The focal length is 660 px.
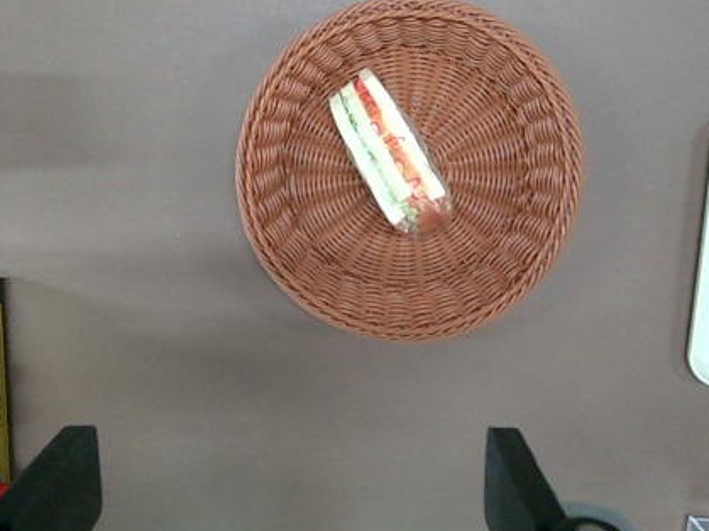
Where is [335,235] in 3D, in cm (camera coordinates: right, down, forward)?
(-1.7, -2.8, 60.8)

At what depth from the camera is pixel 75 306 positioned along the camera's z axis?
0.639m

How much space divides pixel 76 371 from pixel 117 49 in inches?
12.42

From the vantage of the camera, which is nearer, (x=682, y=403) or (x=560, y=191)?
(x=560, y=191)

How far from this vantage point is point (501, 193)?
1.957 feet

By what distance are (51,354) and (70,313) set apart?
48 mm

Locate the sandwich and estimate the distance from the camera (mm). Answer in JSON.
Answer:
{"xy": [390, 151], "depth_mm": 505}

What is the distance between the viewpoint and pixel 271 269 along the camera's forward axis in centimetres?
57.4

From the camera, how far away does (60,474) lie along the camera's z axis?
129mm

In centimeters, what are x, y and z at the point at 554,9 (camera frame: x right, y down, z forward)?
(17.7, -22.7, 56.9)

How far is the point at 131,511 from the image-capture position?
2.268 ft

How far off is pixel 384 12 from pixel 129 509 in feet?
1.813

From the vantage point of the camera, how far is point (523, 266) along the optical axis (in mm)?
578

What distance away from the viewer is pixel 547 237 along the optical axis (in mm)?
565

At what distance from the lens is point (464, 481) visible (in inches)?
26.74

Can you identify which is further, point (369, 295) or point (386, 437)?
point (386, 437)

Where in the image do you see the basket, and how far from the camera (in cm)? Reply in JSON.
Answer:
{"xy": [511, 66], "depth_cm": 54.2}

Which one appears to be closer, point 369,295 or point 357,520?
point 369,295

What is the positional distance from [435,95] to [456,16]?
75mm
